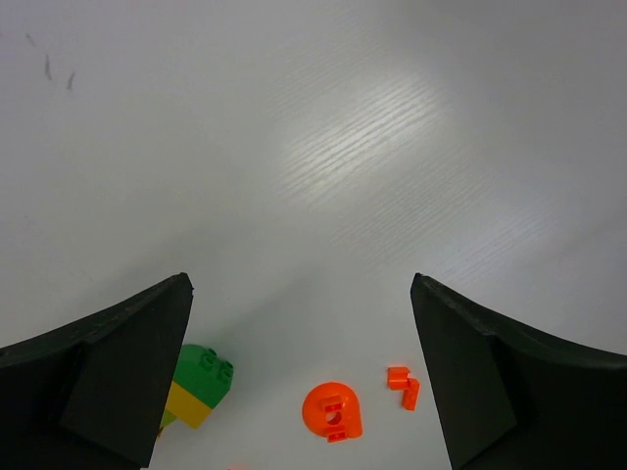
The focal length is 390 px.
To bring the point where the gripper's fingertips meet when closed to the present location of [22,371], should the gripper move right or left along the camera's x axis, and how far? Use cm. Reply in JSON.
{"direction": "left", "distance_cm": 4.3}

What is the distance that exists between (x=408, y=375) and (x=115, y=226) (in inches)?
10.20

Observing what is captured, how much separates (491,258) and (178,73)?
28.6 cm

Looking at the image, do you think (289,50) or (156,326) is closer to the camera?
(156,326)

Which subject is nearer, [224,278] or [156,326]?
[156,326]

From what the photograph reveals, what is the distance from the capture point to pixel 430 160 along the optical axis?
308mm

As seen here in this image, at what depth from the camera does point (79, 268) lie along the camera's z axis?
0.918ft

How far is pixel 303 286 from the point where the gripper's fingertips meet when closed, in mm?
155

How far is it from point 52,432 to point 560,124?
1.246 feet

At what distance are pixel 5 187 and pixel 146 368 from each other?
0.803 ft

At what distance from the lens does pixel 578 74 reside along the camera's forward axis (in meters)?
0.319

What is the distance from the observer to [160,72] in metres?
0.276

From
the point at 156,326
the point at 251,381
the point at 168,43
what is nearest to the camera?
the point at 156,326

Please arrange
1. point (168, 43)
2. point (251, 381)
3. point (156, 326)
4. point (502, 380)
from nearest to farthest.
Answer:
point (502, 380)
point (156, 326)
point (168, 43)
point (251, 381)

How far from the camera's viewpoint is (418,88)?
30.2cm

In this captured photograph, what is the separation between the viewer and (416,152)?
306 millimetres

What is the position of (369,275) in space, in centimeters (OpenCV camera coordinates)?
(4.2, 3.2, 30.9)

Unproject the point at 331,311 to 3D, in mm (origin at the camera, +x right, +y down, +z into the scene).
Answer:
(12, 61, 308)

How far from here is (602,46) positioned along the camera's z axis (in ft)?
1.049

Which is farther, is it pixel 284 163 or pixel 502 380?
pixel 284 163

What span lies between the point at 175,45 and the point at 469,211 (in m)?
0.261

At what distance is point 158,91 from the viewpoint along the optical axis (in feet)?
0.909

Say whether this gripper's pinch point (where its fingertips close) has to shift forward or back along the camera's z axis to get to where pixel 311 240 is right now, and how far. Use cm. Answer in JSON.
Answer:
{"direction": "forward", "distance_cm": 15.2}

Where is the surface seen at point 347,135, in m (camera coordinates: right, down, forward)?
(0.023, -0.078, 0.298)

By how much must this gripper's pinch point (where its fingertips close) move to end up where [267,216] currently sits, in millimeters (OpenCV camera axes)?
(-31, -33, 146)

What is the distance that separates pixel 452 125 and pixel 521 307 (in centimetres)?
16.7

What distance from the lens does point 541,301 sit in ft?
1.087
